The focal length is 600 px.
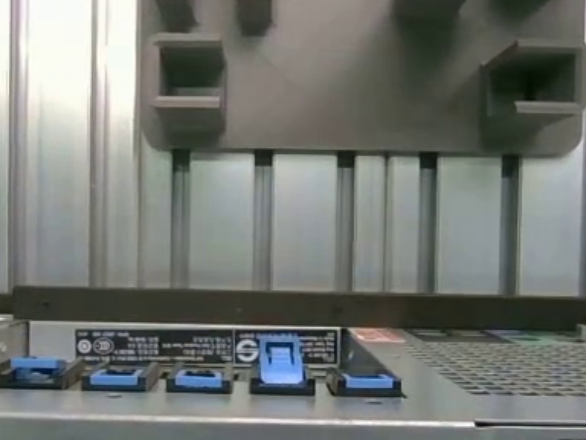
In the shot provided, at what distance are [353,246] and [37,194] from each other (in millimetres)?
155

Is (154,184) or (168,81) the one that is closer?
(168,81)

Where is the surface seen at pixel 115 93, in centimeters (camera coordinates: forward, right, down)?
(29.1, -8.6, -6.1)

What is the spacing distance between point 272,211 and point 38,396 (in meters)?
0.176

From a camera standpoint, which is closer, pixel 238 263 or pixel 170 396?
pixel 170 396

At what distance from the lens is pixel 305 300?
0.898 feet

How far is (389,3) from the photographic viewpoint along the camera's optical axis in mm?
297

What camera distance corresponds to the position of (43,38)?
0.290 m

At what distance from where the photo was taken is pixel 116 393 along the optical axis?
134 mm

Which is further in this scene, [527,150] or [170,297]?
[527,150]

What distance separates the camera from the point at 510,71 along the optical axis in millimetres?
282

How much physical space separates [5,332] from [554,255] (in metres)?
0.255

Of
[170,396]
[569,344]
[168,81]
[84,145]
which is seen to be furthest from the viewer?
[84,145]

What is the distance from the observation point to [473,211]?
0.981 feet

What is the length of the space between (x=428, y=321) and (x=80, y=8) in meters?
0.222

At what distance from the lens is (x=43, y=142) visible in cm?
28.7

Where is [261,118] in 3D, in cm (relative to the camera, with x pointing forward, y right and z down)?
(29.0, -1.5, -4.8)

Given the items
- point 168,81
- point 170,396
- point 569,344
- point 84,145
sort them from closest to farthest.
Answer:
point 170,396 → point 569,344 → point 168,81 → point 84,145

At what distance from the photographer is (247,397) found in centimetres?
13.6

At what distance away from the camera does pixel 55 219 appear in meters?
0.285

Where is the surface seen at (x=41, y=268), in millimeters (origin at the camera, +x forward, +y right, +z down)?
(282, -122, 23)

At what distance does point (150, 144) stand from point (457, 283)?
0.534ft

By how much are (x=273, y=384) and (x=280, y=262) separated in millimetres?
149
